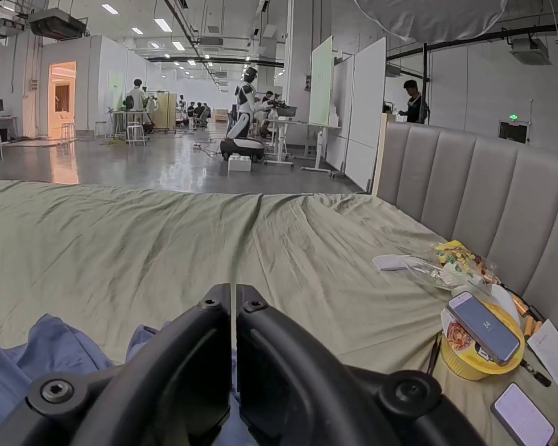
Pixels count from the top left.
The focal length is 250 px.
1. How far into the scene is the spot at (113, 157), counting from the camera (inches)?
145.4in.
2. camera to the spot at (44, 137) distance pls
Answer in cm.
451.7cm.
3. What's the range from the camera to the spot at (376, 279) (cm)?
55.1cm.
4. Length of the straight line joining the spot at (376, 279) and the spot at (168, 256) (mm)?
471mm.
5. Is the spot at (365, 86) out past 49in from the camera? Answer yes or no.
Yes.
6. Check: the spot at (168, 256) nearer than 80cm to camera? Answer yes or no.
Yes.
